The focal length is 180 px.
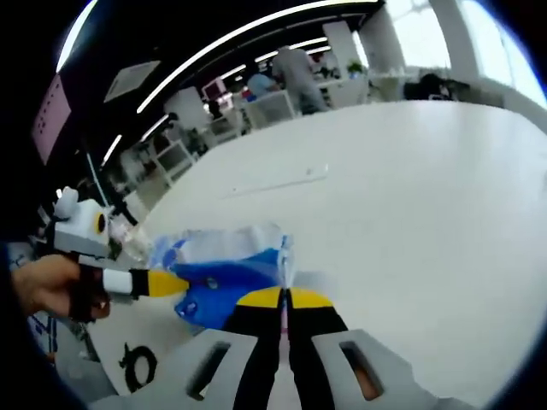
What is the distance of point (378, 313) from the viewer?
141 millimetres

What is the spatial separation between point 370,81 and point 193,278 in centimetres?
337.8

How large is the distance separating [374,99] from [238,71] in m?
4.02

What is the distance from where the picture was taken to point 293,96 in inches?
84.19

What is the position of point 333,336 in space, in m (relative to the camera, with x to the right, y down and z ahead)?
(0.020, 0.049, 0.054)

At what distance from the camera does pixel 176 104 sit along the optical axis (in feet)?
12.95

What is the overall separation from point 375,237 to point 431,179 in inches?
6.63

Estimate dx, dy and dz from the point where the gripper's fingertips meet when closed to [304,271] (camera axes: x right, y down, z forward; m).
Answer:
(0.017, 0.023, 0.088)

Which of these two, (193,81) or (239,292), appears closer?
(239,292)

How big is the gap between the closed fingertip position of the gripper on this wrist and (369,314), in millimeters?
95

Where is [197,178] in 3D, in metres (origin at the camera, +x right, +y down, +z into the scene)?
(-0.360, -0.129, 0.703)

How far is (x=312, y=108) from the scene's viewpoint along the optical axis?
2211 millimetres

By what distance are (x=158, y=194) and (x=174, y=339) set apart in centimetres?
439.8

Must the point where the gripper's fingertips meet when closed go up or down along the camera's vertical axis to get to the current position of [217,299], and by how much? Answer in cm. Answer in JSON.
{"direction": "down", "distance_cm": 3.0}

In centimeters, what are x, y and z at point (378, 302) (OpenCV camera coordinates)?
(10.0, 9.8, 15.0)

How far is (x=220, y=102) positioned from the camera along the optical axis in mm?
2817

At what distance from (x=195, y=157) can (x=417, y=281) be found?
2.68 m

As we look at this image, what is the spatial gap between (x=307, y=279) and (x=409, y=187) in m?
0.22

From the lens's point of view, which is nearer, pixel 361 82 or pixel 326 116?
pixel 326 116

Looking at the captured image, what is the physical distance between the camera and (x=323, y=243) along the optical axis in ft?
0.78

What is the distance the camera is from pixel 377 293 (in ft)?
0.52

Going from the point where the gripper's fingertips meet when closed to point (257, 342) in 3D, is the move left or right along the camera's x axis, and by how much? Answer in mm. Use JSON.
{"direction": "left", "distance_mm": 20}

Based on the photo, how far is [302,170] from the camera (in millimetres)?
410

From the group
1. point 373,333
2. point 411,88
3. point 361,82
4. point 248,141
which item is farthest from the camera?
point 361,82

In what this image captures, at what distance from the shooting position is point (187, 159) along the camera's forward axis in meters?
2.12

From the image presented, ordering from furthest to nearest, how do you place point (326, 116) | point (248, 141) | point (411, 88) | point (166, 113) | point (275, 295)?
point (166, 113), point (411, 88), point (248, 141), point (326, 116), point (275, 295)

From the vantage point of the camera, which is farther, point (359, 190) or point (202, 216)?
point (202, 216)
